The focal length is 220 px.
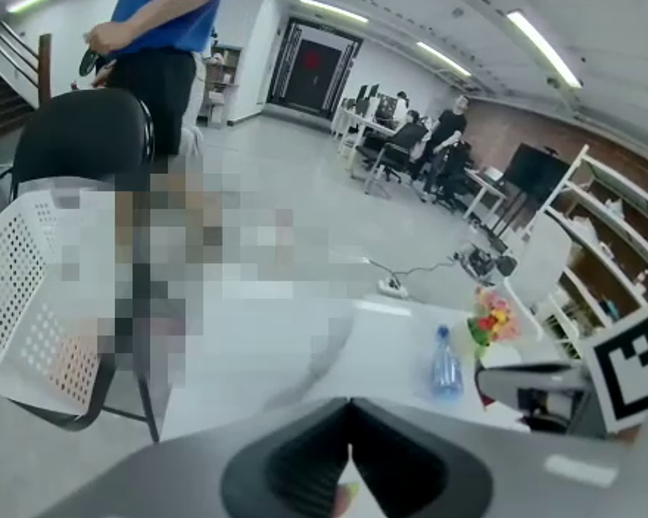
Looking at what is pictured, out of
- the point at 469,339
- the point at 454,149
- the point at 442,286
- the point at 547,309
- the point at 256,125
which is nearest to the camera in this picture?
the point at 469,339

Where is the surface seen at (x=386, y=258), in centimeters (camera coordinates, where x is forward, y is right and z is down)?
(161.2, 46.4, -1.1)

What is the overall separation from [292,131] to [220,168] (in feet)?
9.134

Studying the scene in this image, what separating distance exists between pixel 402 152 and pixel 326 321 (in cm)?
244.3

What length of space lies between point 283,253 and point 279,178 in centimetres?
114.7

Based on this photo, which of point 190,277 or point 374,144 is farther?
point 374,144

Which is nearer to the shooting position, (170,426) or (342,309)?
(170,426)

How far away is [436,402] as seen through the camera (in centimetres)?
38.3

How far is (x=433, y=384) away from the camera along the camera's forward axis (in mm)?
378

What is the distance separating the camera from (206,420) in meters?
0.264

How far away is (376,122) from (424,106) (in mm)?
2972

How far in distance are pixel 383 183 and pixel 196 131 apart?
2622 mm

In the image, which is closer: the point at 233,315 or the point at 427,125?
the point at 233,315

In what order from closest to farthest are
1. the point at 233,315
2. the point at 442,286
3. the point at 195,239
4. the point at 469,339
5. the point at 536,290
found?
the point at 233,315, the point at 469,339, the point at 536,290, the point at 195,239, the point at 442,286

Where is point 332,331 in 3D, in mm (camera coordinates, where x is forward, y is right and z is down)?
(460, 16, 157)

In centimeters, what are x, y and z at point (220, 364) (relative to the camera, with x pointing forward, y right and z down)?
(34.0, -18.2, 17.6)

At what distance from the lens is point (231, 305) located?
0.439 m

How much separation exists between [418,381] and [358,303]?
23.9 cm

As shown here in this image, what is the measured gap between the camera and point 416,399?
0.379 m

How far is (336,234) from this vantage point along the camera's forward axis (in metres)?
1.642

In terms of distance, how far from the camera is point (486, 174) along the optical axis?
3.487 metres

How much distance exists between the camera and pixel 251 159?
235.1 cm

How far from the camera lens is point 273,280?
1.722ft
